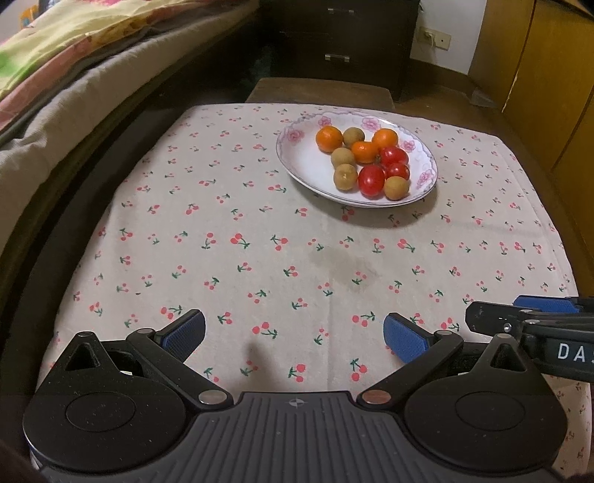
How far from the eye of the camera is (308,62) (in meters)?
0.889

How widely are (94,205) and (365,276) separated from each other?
30.0cm

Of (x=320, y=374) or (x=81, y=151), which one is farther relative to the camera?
(x=81, y=151)

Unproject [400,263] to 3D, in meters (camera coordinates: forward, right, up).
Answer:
(0.245, 0.097, -0.012)

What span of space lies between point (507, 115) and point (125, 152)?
4.143 feet

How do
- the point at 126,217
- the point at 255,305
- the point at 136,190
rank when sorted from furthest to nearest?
the point at 136,190 > the point at 126,217 > the point at 255,305

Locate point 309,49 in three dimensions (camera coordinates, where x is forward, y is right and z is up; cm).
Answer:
(84.3, 5.0, 75.6)

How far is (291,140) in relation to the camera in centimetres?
31.2

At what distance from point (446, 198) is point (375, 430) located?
0.312 m

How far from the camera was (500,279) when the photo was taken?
0.233 metres

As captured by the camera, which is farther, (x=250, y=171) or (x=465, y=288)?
(x=250, y=171)

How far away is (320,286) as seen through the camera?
231mm

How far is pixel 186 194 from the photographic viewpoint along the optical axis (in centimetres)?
28.5

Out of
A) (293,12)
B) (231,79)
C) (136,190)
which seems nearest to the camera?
(136,190)

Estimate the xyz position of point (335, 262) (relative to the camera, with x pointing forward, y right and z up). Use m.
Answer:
(0.245, 0.036, -0.010)

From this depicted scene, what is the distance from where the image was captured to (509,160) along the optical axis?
0.347 meters

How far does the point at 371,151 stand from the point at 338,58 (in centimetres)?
83.2

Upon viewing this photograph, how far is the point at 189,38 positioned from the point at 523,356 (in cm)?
58.6

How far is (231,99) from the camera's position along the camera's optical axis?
0.661 meters

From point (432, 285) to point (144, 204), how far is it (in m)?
0.309

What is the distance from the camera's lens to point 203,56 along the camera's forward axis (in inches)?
18.02

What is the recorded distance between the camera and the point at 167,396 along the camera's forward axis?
5.7 centimetres

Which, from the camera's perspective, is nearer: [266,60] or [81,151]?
[81,151]
